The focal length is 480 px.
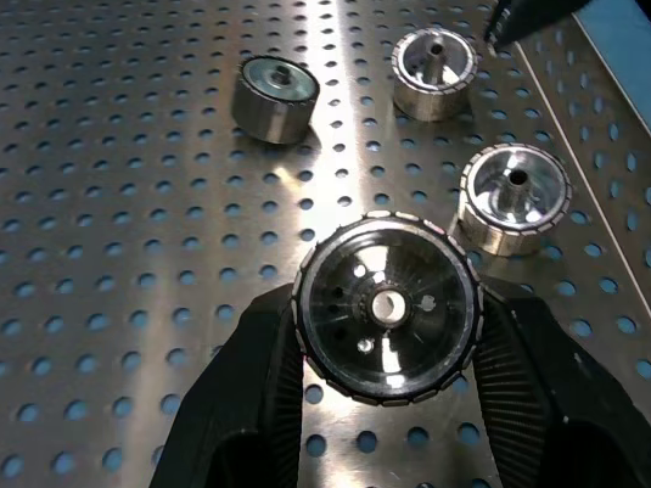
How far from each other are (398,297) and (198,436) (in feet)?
0.144

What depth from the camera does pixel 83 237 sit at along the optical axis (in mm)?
187

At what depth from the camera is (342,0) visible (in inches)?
10.76

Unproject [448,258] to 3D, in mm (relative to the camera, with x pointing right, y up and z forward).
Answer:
(24, -3, 94)

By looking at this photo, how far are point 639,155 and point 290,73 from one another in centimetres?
14.9

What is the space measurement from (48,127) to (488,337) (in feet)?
0.729

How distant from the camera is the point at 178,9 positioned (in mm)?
267

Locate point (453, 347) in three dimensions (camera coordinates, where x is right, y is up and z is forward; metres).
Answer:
(0.024, -0.019, 0.089)

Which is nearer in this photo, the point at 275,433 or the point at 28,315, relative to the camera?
the point at 275,433

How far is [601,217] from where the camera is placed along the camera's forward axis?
186 millimetres

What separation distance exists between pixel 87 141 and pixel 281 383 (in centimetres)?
18.5

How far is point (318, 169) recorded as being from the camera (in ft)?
0.671

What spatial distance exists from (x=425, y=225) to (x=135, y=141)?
0.164 metres

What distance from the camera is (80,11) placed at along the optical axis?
271 millimetres

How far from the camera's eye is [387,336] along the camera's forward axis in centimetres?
9.2

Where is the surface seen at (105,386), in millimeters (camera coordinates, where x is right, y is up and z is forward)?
(-71, -46, 156)

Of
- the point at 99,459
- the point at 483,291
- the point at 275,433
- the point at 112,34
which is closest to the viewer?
the point at 275,433

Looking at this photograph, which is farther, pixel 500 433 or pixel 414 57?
pixel 414 57

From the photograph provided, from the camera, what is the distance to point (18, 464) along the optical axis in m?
0.146

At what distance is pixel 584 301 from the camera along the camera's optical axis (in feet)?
0.549

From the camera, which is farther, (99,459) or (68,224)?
(68,224)

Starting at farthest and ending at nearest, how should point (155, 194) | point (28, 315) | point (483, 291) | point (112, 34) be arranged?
point (112, 34) > point (155, 194) > point (28, 315) > point (483, 291)
